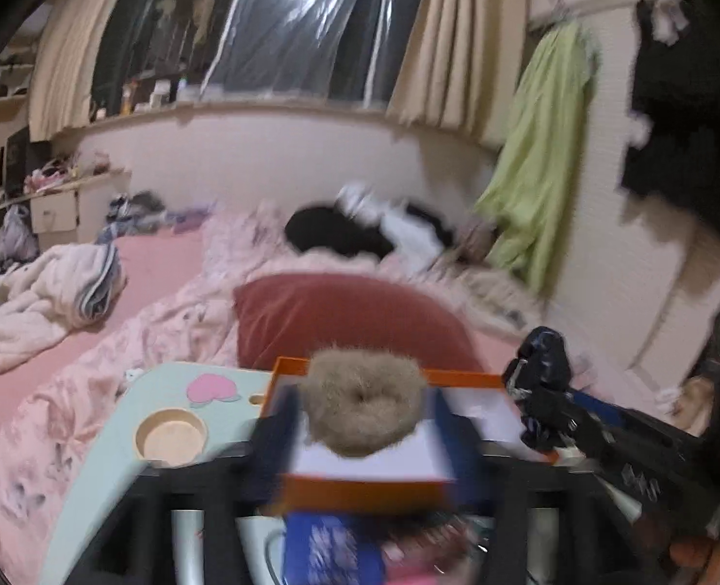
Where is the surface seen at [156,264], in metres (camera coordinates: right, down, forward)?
(-0.701, -0.110, 0.858)

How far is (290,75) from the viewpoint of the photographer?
3.484ft

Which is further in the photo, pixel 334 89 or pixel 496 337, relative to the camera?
pixel 334 89

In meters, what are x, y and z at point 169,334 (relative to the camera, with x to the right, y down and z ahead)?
(-0.354, 0.073, 0.471)

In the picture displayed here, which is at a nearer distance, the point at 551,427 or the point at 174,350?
the point at 551,427

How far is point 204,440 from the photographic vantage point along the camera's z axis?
8.95 inches

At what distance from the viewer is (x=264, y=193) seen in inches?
49.76

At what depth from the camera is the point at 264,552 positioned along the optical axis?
0.468ft

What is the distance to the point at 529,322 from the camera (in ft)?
2.764

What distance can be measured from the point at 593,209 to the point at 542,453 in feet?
3.224

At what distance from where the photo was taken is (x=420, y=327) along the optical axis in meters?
0.396

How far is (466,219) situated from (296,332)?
1096 millimetres

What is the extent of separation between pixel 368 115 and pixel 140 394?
1.310m

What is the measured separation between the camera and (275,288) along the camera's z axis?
433 mm

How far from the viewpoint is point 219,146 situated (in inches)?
44.81

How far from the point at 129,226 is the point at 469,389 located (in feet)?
4.704

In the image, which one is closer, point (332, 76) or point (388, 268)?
point (388, 268)

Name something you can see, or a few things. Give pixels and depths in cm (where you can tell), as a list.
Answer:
- blue tin (331,557): 13.4 cm
- open orange box (355,489): 15.6 cm
- brown fluffy scrunchie (365,399)
- mint table (103,475)
- red cushion (346,319): 37.4 cm
